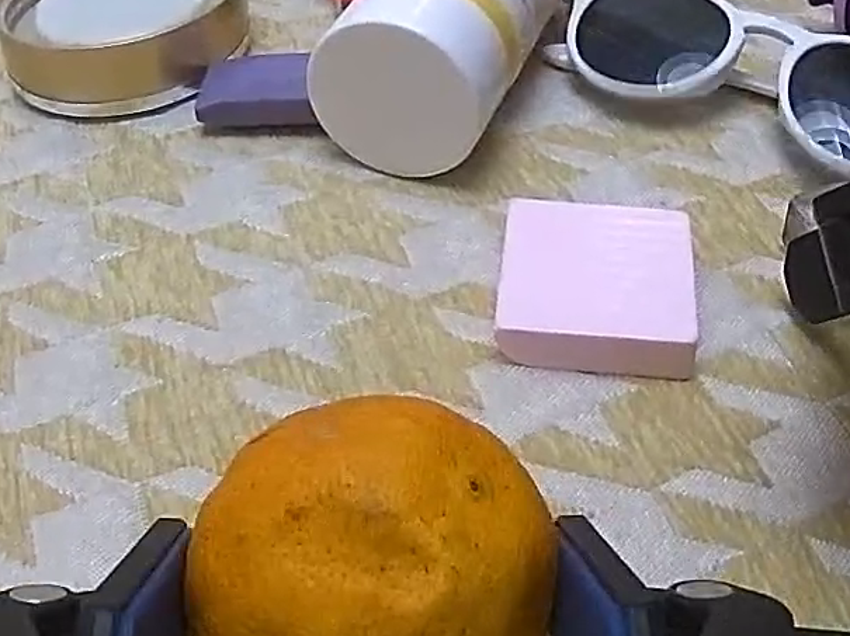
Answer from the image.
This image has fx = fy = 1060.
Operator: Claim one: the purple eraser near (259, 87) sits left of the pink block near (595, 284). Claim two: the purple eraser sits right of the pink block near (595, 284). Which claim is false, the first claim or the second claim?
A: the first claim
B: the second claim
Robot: B: the second claim
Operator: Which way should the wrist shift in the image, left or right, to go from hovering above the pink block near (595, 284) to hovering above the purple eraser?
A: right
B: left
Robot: B: left
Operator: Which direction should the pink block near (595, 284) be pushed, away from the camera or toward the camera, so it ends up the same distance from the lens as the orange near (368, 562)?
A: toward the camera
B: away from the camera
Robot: A: toward the camera
